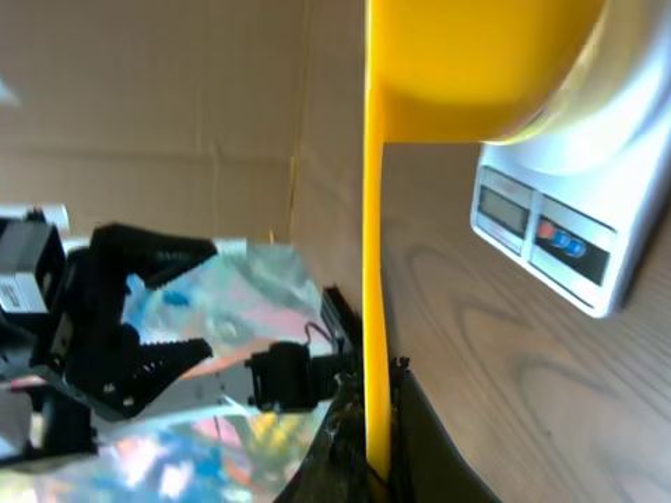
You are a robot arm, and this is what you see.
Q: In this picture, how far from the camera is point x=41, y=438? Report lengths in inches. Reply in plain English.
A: Along the camera's viewing axis, point x=41, y=438 is 20.8 inches out.
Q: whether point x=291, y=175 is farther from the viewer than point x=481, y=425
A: Yes.
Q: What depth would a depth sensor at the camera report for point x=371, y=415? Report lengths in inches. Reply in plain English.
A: Looking through the camera, point x=371, y=415 is about 2.9 inches away.
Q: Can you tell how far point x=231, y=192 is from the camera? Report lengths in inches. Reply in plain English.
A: Measured from the camera, point x=231, y=192 is 41.2 inches away.
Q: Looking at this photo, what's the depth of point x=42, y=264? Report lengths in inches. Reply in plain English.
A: The estimated depth of point x=42, y=264 from the camera is 10.8 inches.
